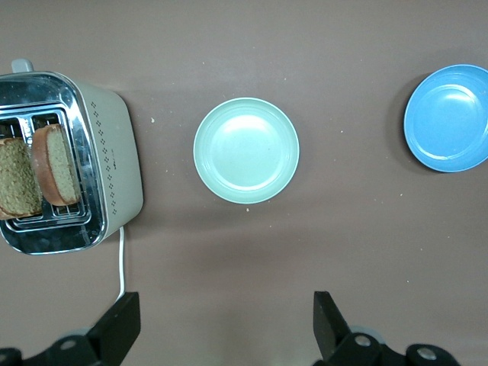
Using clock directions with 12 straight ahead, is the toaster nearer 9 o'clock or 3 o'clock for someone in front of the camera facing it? 3 o'clock
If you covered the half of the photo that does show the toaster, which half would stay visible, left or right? right
